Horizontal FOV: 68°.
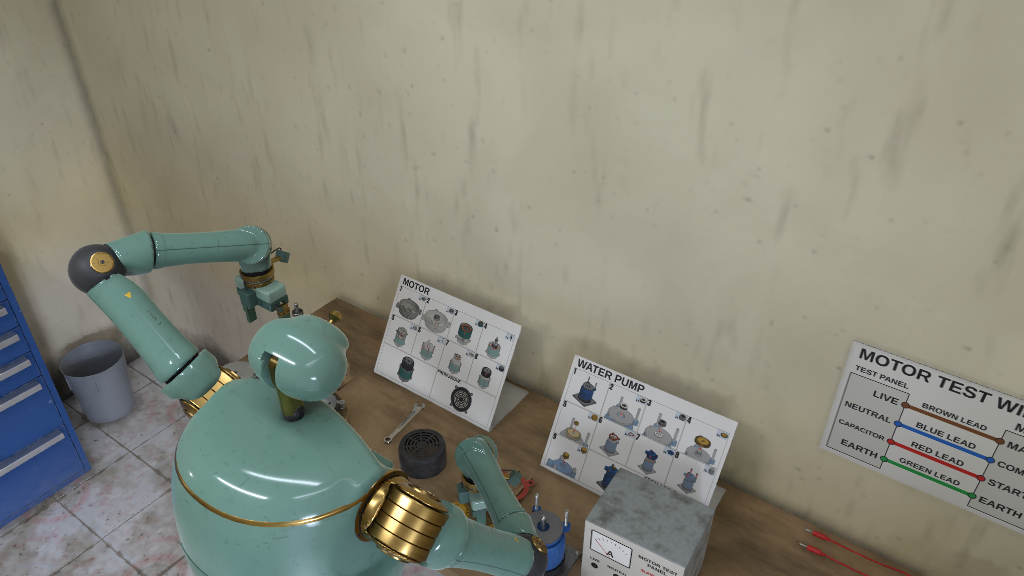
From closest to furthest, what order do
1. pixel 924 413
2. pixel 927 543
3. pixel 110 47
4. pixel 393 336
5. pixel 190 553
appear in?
1. pixel 190 553
2. pixel 924 413
3. pixel 927 543
4. pixel 393 336
5. pixel 110 47

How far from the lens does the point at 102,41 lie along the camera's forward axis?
268.7cm

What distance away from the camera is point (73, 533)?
2.73 meters

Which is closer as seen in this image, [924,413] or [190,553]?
[190,553]

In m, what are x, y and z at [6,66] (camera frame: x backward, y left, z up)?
(-2.689, 1.777, 0.779)

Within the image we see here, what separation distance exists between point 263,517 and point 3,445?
2.08 meters

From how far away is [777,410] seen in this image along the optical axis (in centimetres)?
171.4

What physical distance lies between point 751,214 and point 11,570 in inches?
105.46

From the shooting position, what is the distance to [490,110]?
1.80 metres

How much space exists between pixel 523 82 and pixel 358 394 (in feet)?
3.28

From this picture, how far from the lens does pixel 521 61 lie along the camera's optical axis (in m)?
1.68

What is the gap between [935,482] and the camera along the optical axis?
156.1 centimetres

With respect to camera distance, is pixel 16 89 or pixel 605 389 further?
pixel 16 89

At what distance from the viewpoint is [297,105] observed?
2.21 metres

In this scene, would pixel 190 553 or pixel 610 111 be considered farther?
pixel 610 111

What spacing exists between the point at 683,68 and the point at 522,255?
669 millimetres

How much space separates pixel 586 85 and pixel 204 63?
138.7cm

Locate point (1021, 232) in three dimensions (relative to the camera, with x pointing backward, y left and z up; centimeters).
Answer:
(-125.6, -83.7, 9.1)

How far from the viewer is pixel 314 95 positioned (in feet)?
7.05

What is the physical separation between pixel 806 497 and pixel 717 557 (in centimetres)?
26.0

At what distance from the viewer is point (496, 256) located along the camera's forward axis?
2.02m

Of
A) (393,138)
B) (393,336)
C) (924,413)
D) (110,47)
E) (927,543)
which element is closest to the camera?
(924,413)

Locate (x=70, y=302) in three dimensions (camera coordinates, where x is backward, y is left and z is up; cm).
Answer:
(-317.5, 183.3, -6.0)
